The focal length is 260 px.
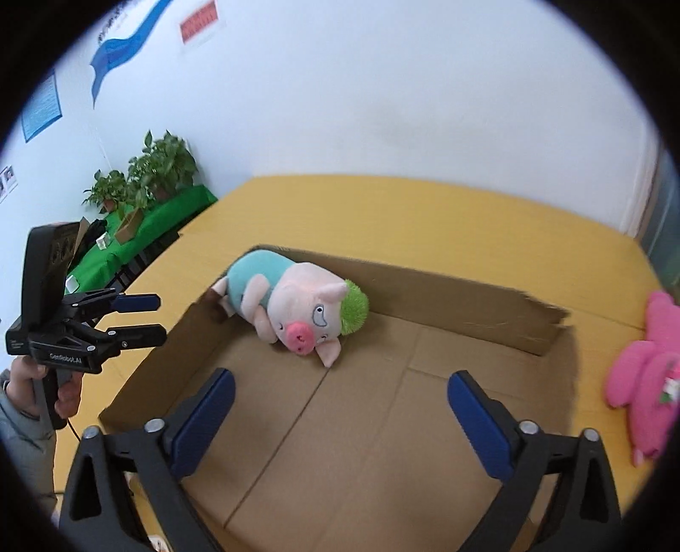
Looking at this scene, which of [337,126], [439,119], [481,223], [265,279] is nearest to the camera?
[265,279]

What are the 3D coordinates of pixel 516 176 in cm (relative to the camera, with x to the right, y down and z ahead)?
(51.2, -34.1, 57.8)

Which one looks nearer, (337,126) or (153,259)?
(337,126)

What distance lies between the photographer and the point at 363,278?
325mm

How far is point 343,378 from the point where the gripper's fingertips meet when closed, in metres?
0.169

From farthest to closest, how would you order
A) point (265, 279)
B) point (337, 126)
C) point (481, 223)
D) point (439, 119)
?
point (337, 126), point (439, 119), point (481, 223), point (265, 279)

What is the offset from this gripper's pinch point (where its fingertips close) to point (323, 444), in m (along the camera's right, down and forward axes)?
(-0.019, 0.118, 0.104)

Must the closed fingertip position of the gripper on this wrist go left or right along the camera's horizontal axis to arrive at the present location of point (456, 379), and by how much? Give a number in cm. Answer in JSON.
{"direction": "right", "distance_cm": 5.0}

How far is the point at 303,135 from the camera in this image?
30.07 inches

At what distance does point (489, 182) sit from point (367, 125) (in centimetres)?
40.4

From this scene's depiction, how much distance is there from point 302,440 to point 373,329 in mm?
162

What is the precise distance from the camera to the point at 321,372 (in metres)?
0.295

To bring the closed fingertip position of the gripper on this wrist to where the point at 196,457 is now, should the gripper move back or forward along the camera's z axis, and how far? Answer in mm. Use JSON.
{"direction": "back", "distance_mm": 61}

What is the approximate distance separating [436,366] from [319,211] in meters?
0.465

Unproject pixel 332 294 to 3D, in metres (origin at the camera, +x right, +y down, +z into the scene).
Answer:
(-0.008, 0.002, 0.279)

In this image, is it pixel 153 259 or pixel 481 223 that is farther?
pixel 153 259

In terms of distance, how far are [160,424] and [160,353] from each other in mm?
250

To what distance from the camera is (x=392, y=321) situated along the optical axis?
336 millimetres

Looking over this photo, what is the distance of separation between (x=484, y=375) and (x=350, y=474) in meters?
0.180

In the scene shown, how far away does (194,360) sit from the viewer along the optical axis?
309 mm

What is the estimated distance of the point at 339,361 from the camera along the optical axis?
0.992 ft

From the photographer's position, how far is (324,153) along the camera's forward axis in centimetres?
79.0

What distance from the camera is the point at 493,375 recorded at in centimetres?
25.4

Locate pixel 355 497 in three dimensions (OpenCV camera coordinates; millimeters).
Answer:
(14, 192, 190)

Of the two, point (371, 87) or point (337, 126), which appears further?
point (337, 126)

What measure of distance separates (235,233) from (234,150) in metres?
0.557

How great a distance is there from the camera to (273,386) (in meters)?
0.288
